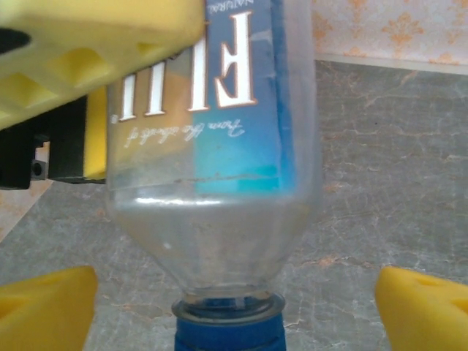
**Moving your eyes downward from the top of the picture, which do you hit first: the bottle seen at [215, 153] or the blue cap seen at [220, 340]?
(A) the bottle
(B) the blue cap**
(A)

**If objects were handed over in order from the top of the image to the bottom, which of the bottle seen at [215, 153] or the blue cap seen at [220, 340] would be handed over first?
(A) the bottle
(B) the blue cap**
(A)

